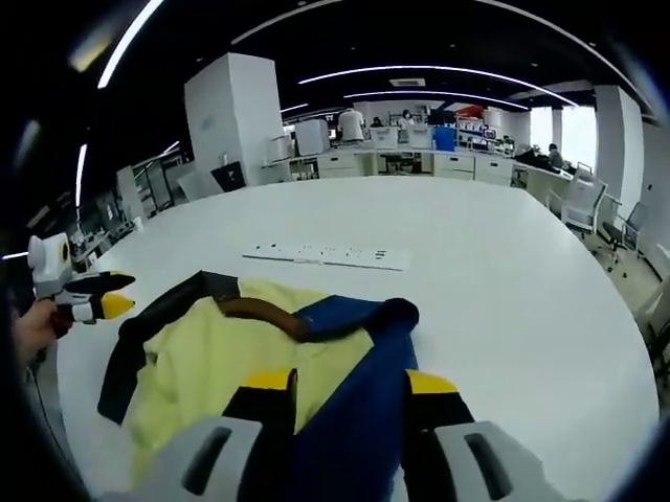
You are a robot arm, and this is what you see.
Can you tell if pixel (353, 98) is more than 1000 centimeters away from the camera?
1. Yes 2. No
Answer: 2.
Tell me the distance from the viewpoint to pixel (290, 394).
1. 8.0 centimeters 2. 4.6 centimeters
Answer: 1.
Depth-wise, pixel (449, 252) or pixel (388, 237): which comes first?
1. pixel (449, 252) 2. pixel (388, 237)
Answer: 1.
I need to know which is nearer the camera, pixel (198, 371) or pixel (321, 266).
1. pixel (321, 266) 2. pixel (198, 371)
Answer: 2.
